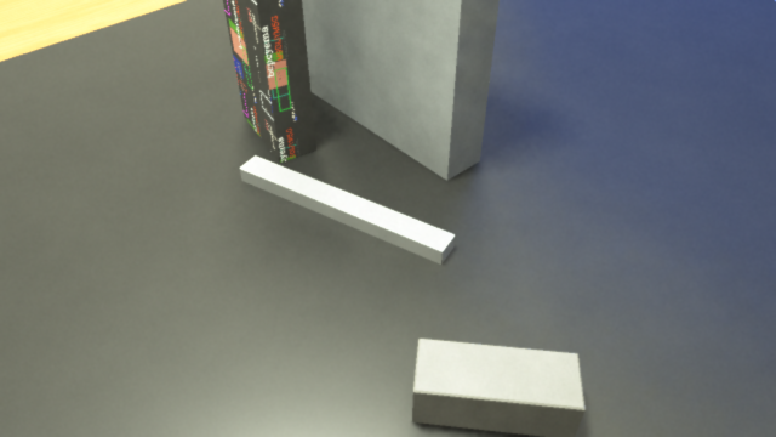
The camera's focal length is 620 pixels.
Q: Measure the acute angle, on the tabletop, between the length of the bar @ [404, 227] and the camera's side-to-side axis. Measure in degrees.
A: 31
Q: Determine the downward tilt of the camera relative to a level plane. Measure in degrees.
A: 42
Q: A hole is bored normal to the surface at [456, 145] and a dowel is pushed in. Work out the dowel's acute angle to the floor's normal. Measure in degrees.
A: 90
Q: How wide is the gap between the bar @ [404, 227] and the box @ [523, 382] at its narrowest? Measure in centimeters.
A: 7
